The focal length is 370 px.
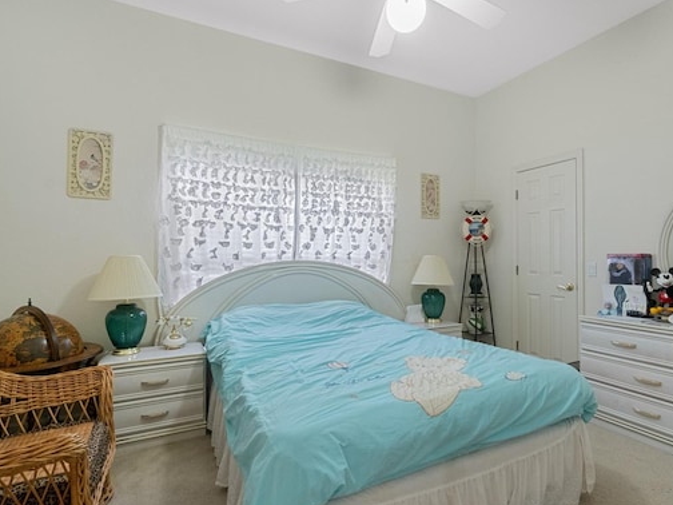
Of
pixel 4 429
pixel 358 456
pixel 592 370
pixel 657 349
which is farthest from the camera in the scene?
pixel 592 370

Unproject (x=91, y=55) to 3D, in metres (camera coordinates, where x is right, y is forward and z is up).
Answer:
(-1.71, 2.77, 1.38)

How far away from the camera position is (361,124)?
144 inches

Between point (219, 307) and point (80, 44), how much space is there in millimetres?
2085

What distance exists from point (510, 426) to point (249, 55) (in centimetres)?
330

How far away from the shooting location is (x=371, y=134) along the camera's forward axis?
12.1 feet

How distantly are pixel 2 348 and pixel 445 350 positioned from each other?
244 cm

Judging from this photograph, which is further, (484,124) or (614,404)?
(484,124)

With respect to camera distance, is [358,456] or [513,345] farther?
[513,345]

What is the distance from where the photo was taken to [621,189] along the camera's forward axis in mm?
2831

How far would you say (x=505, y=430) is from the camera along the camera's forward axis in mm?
1487

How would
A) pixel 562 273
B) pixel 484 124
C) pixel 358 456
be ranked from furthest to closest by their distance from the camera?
pixel 484 124, pixel 562 273, pixel 358 456

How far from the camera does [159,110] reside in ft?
9.65

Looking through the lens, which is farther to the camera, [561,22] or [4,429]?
[561,22]

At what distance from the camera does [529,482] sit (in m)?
1.54

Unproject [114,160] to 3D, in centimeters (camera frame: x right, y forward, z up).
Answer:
(-159, 281, 66)

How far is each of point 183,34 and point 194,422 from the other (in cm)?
291

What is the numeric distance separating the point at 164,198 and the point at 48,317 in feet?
3.52

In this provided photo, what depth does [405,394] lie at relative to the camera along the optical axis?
147 centimetres

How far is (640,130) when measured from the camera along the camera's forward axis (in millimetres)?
2709

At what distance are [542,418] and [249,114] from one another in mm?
3016

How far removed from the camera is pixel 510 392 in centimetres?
152

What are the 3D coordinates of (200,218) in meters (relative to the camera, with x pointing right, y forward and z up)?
(-1.05, 3.00, 0.27)
